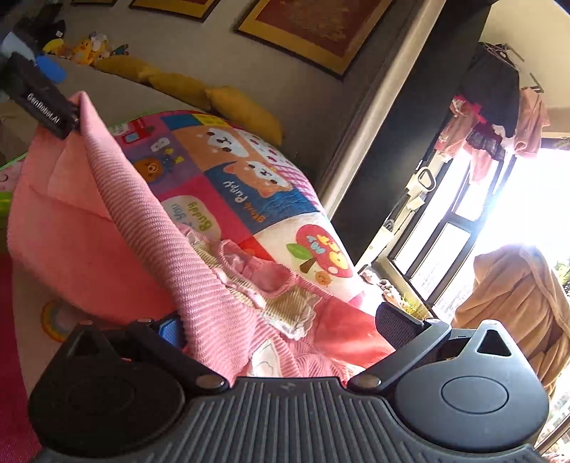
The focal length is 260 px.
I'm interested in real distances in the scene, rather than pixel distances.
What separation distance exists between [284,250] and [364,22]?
4.740 feet

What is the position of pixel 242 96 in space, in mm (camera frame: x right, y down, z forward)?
(-201, -630, 1036)

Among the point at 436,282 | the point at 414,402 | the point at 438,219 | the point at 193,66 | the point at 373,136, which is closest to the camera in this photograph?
the point at 414,402

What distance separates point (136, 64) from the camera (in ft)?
3.34

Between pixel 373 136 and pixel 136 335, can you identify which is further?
pixel 373 136

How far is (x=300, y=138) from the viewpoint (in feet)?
4.12

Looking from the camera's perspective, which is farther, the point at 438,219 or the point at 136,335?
the point at 438,219

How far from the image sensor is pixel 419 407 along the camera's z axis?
4.5 centimetres

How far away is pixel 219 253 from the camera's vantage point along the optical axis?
0.40m

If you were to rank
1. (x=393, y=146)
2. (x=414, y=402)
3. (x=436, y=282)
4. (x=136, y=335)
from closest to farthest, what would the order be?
(x=414, y=402) → (x=136, y=335) → (x=393, y=146) → (x=436, y=282)

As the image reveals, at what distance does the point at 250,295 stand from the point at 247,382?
0.903 feet

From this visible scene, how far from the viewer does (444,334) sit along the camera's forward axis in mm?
74

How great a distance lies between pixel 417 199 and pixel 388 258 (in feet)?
7.77

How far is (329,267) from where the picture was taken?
44.9 centimetres

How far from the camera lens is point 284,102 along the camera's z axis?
1.24m

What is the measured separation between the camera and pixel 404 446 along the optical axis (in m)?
0.04

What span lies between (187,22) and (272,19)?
0.51 metres

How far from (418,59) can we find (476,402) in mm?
1298

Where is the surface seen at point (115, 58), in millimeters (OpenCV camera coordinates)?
(-995, -1049, 1019)

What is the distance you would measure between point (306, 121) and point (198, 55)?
0.73 meters

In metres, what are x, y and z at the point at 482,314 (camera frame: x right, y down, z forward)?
(0.583, 0.222, 0.617)

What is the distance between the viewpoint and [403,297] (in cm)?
265.6

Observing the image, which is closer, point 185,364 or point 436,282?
point 185,364
